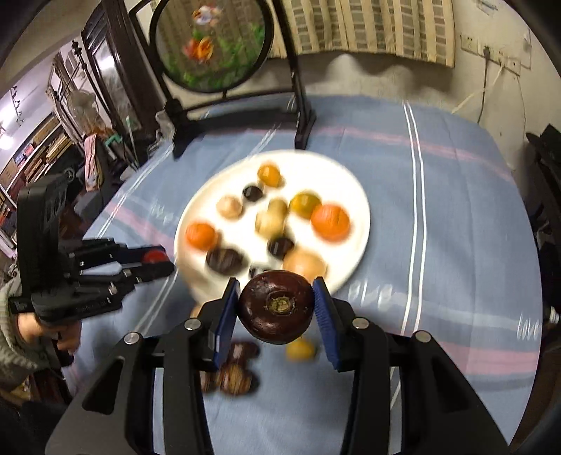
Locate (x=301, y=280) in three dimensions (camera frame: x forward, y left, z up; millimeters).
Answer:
(111, -12, -27)

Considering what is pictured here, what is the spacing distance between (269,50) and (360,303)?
433 mm

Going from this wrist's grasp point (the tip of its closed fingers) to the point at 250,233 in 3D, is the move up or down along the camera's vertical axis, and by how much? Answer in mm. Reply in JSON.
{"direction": "up", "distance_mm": 29}

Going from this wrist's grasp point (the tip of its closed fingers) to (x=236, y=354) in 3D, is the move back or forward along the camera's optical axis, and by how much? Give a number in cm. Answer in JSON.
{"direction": "forward", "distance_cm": 5.7}

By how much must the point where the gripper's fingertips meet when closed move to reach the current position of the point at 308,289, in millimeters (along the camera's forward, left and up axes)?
(-20, -15, 4)

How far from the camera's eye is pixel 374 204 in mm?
266

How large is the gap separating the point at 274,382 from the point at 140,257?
18.8 cm

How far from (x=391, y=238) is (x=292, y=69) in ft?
1.095

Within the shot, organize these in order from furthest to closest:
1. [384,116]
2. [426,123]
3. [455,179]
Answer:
[384,116], [426,123], [455,179]

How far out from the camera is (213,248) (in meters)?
0.258

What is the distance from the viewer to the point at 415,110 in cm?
37.2

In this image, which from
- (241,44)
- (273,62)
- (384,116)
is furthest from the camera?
(273,62)

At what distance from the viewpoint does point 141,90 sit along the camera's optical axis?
1.074 metres

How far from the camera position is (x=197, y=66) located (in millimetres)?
351

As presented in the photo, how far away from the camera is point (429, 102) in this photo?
0.672m

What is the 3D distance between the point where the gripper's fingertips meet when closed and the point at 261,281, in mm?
24

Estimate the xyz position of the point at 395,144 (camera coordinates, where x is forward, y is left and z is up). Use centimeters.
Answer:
(32.0, -20.8, 14.9)

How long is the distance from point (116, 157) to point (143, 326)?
10.505 ft

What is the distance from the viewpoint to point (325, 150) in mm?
366

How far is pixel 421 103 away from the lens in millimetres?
705

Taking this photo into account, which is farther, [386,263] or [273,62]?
[273,62]

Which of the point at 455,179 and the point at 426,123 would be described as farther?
the point at 426,123

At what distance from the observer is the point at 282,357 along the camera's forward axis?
191 millimetres

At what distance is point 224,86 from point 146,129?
4.366ft

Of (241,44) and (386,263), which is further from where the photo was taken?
(241,44)

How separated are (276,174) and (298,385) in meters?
0.275

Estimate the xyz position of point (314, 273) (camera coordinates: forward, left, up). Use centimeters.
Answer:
(20.6, -3.5, -4.4)
